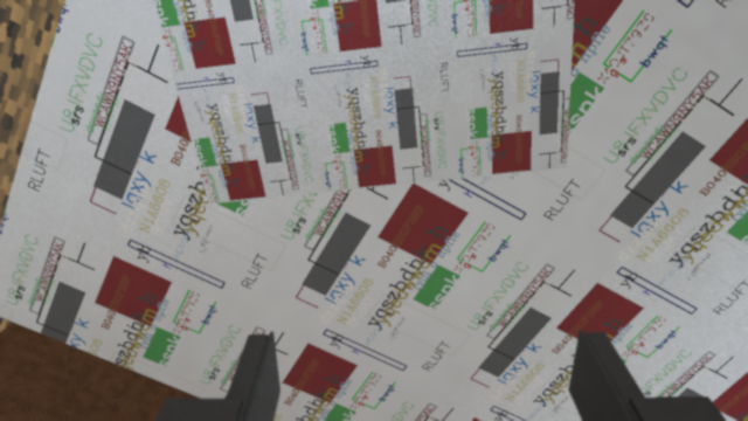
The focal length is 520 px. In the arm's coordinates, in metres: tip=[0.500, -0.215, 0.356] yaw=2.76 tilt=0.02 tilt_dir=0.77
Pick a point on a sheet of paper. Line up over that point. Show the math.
Sheet of paper: at (368, 90)
Spot straight below the gripper: (397, 86)
Offset right in the image ≈ -0.021 m
Offset up in the image ≈ -0.002 m
Image right, in the arm's axes = (cos(yaw), sin(yaw)) = (cos(2.76), sin(2.76)) = (-0.928, 0.372)
Image up, in the arm's axes = (-sin(yaw), cos(yaw)) = (-0.372, -0.928)
Move = offset right × image right + offset up × image up = -0.021 × (-0.928, 0.372) + (-0.002) × (-0.372, -0.928) = (0.020, -0.006) m
New position = tip + move = (0.500, -0.215) + (0.020, -0.006) = (0.520, -0.221) m
Distance to move = √(0.020² + (-0.006)²) = 0.021 m
Already lined up (within 0.02 m)? 0.021 ≥ 0.02, so no
